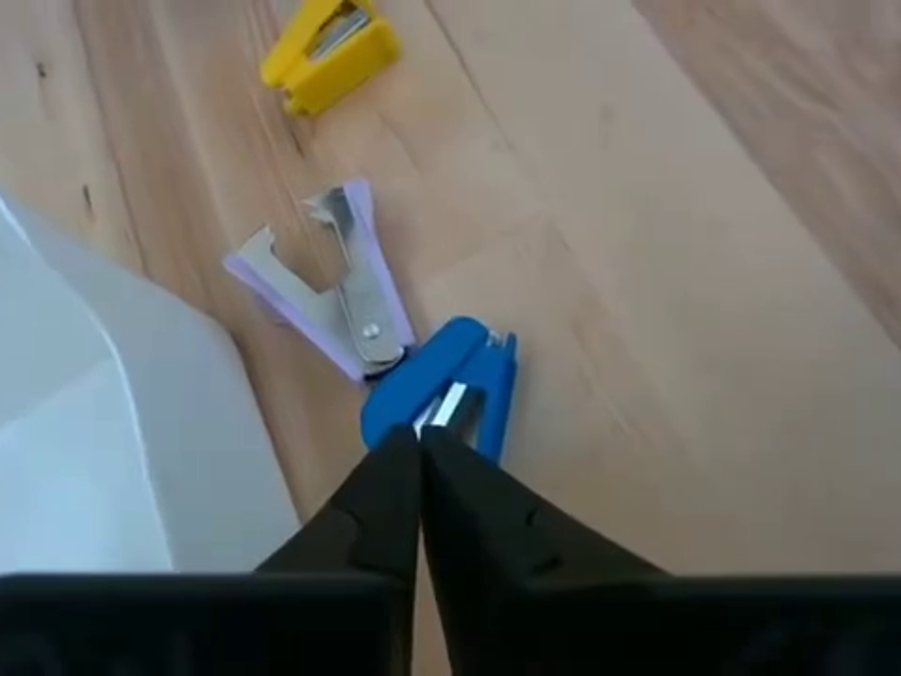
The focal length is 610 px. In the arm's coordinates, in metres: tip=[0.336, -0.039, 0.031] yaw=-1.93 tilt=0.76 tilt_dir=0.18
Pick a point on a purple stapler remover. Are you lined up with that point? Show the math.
Purple stapler remover: at (350, 318)
Spot straight below the gripper: (483, 466)
Offset right in the image ≈ -0.029 m
Offset up in the image ≈ 0.037 m
Image right, in the arm's axes = (cos(yaw), sin(yaw)) = (cos(-1.93), sin(-1.93)) = (-0.352, -0.936)
Image up, in the arm's axes = (-sin(yaw), cos(yaw)) = (0.936, -0.352)
Move = offset right × image right + offset up × image up = -0.029 × (-0.352, -0.936) + 0.037 × (0.936, -0.352) = (0.045, 0.014) m
Goal = tip + move = (0.336, -0.039) + (0.045, 0.014) = (0.381, -0.025) m
Length of the move = √(0.045² + 0.014²) = 0.047 m
Lined up (within 0.02 m)? 0.047 ≥ 0.02, so no
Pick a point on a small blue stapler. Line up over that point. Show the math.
Small blue stapler: at (449, 385)
Spot straight below the gripper: (483, 466)
Offset right in the image ≈ -0.005 m
Offset up in the image ≈ 0.018 m
Image right, in the arm's axes = (cos(yaw), sin(yaw)) = (cos(-1.93), sin(-1.93)) = (-0.352, -0.936)
Image up, in the arm's axes = (-sin(yaw), cos(yaw)) = (0.936, -0.352)
Move = offset right × image right + offset up × image up = -0.005 × (-0.352, -0.936) + 0.018 × (0.936, -0.352) = (0.019, -0.002) m
Goal = tip + move = (0.336, -0.039) + (0.019, -0.002) = (0.355, -0.041) m
Length of the move = √(0.019² + (-0.002)²) = 0.019 m
Lined up before the move (within 0.02 m)? 0.019 < 0.02, so yes
